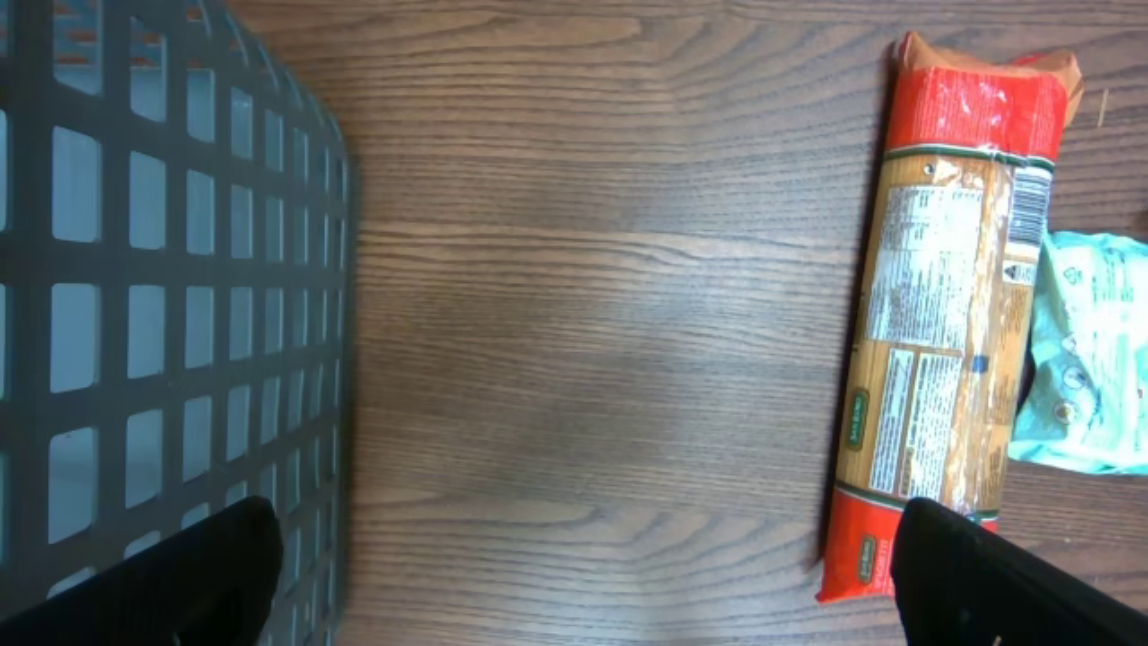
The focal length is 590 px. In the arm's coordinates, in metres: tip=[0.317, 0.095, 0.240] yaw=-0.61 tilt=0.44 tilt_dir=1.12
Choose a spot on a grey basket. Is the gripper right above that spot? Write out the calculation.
Grey basket: pixel (176, 214)
Going straight down, the gripper lands at: (607, 374)
Error right in the picture ≈ -0.139 m
Error up in the picture ≈ 0.066 m
Picture right, in the arm's axes = (cos(yaw), sin(yaw)) = (cos(-0.61), sin(-0.61)) = (0.820, -0.573)
Picture up, in the arm's axes = (-sin(yaw), cos(yaw)) = (0.573, 0.820)
Move = error right · picture right + error up · picture up = -0.139 · (0.820, -0.573) + 0.066 · (0.573, 0.820) = (-0.076, 0.134) m
Target = tip + move = (0.317, 0.095) + (-0.076, 0.134) = (0.241, 0.229) m
Distance to move = √((-0.076)² + 0.134²) = 0.154 m
Lined up (within 0.02 m)? 0.154 ≥ 0.02, so no
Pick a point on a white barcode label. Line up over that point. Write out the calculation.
White barcode label: pixel (1034, 178)
Going straight down, the gripper lands at: (607, 374)
Error right in the picture ≈ 0.214 m
Error up in the picture ≈ 0.107 m
Picture right, in the arm's axes = (cos(yaw), sin(yaw)) = (cos(-0.61), sin(-0.61)) = (0.820, -0.573)
Picture up, in the arm's axes = (-sin(yaw), cos(yaw)) = (0.573, 0.820)
Move = error right · picture right + error up · picture up = 0.214 · (0.820, -0.573) + 0.107 · (0.573, 0.820) = (0.237, -0.035) m
Target = tip + move = (0.317, 0.095) + (0.237, -0.035) = (0.554, 0.060) m
Distance to move = √(0.237² + (-0.035)²) = 0.240 m
Lined up before moving (within 0.02 m)? 0.240 ≥ 0.02, so no
